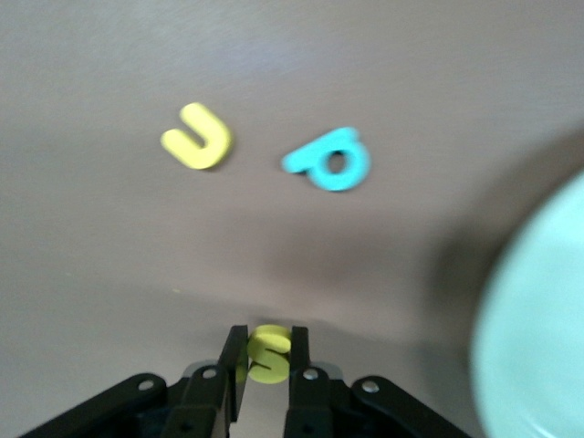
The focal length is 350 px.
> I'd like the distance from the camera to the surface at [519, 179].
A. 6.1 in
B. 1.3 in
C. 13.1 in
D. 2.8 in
A. 6.1 in
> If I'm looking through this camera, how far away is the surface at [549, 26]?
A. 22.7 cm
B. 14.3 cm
B. 14.3 cm
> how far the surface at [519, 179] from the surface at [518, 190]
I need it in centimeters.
0.5 cm
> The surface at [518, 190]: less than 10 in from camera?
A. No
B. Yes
B. Yes
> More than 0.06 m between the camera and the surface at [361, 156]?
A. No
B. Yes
B. Yes
